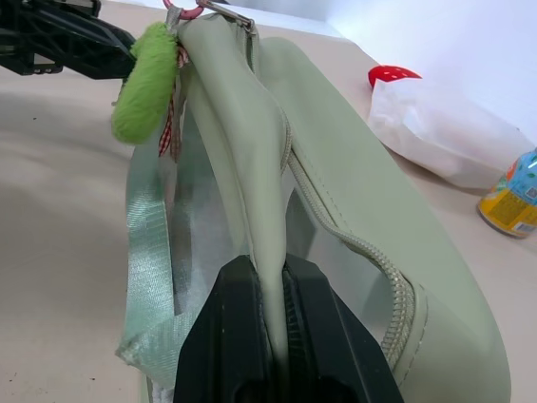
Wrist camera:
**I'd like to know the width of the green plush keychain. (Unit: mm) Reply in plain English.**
18mm, roughly.

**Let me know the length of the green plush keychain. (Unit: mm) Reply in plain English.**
Best guess, 54mm.

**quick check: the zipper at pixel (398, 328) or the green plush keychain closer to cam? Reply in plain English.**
The zipper sits closer.

